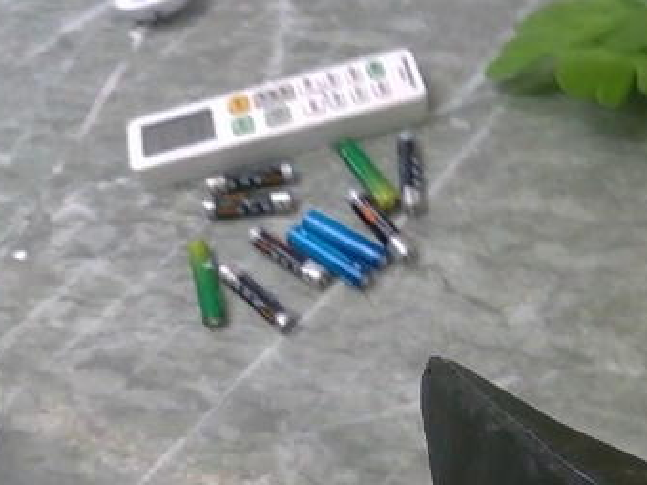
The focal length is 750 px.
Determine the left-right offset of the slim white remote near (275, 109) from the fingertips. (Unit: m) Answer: right 0.025 metres
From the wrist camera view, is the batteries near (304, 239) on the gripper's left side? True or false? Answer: false
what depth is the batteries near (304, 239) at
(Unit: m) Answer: ~0.341 metres
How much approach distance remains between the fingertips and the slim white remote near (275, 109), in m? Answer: ~0.222 metres
